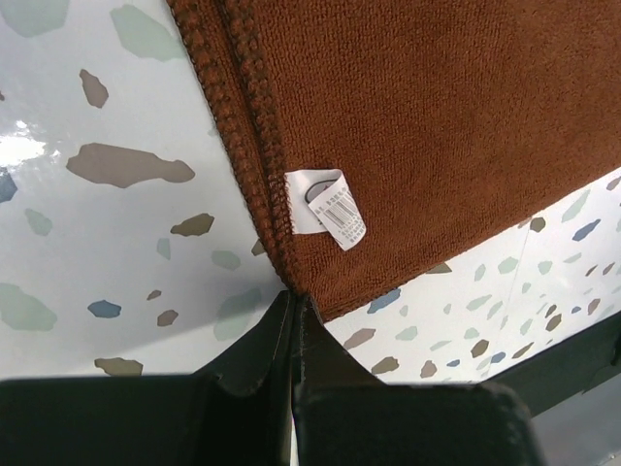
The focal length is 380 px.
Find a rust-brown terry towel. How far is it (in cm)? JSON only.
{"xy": [462, 114], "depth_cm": 13.2}
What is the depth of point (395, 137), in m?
0.127
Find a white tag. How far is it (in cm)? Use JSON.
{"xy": [322, 201], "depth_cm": 12.7}
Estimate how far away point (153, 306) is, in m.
0.131
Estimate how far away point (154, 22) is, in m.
0.087
